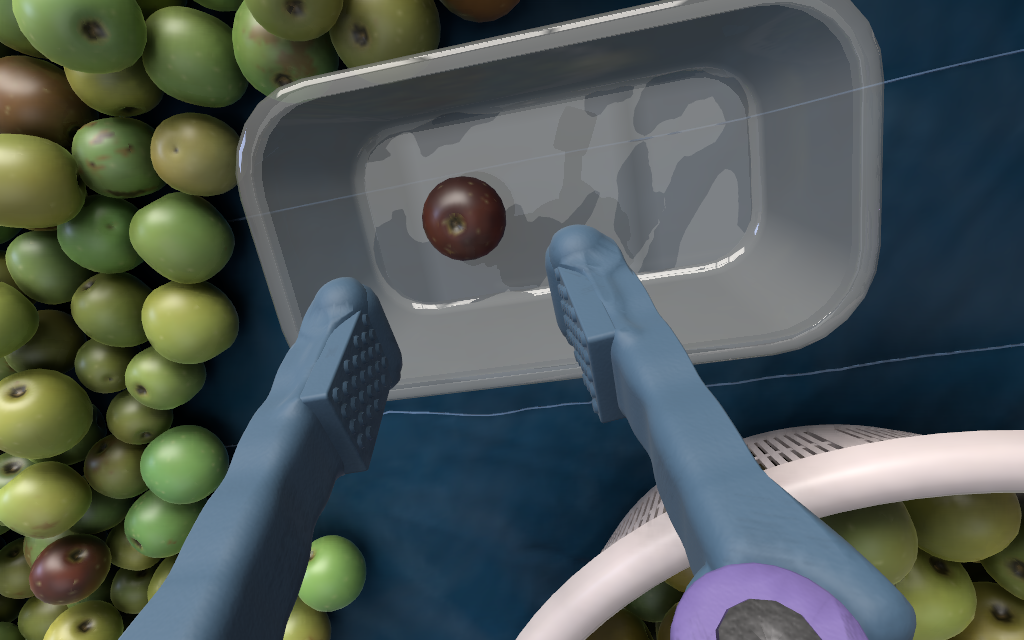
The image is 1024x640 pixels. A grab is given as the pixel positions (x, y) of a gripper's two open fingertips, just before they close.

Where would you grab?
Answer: [[427, 153], [512, 269]]

